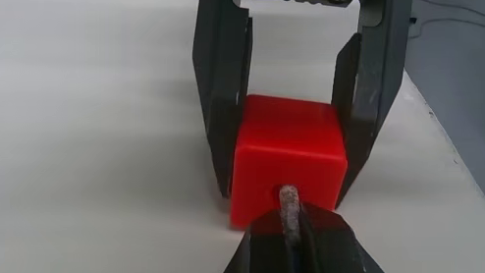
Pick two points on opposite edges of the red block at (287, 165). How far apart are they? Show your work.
Physical size ≈ 3.1 cm
Endpoints: (234, 160), (346, 171)
Apparent size = sqrt((346 - 234)^2 + (171 - 160)^2) = 113 px
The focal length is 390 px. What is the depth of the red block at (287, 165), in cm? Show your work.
Depth = focal length * physical size / apparent size = 390 * 3.1 / 113 = 10.7 cm
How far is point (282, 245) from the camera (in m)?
0.075
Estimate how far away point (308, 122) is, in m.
0.116
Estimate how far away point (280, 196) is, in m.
0.110
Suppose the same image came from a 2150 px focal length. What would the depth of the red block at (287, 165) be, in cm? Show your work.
Depth = focal length * physical size / apparent size = 2150 * 3.1 / 113 = 59.0 cm
